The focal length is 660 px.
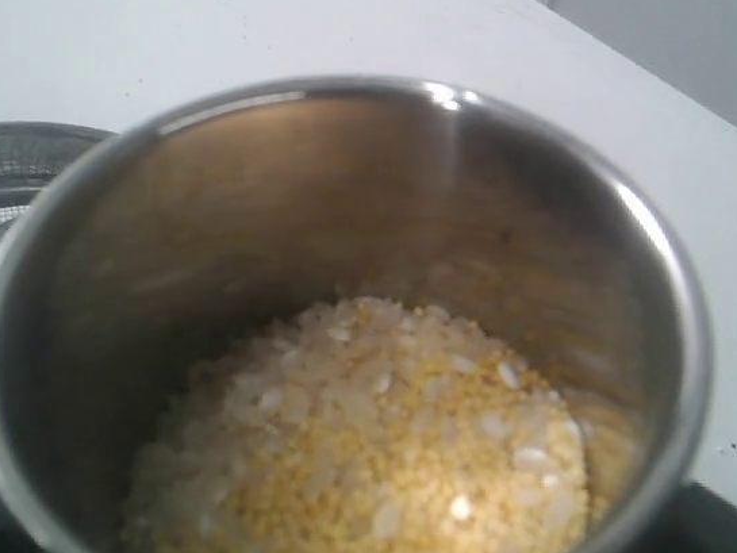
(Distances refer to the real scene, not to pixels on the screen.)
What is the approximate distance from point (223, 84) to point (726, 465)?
0.35 meters

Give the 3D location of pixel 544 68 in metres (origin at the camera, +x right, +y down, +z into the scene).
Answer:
(0.133, -0.158, 0.509)

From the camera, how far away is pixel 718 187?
488 millimetres

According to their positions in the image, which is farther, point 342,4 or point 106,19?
point 342,4

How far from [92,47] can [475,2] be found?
298 millimetres

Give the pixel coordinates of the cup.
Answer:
(327, 200)

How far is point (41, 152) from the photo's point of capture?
0.995 feet

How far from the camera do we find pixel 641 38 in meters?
0.93

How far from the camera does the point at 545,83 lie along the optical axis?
499mm

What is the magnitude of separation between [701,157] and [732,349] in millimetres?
166

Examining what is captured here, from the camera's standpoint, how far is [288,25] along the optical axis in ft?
1.49

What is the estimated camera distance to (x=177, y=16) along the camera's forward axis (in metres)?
0.43

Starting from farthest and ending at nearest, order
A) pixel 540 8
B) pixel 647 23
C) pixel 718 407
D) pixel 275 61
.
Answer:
pixel 647 23
pixel 540 8
pixel 275 61
pixel 718 407

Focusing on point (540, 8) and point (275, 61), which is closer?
point (275, 61)

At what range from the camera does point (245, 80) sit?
0.41 metres

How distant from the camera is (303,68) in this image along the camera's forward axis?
43.4cm

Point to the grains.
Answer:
(368, 471)

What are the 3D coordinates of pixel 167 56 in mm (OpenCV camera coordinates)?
(-123, -135, 406)

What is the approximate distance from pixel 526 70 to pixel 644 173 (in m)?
0.11
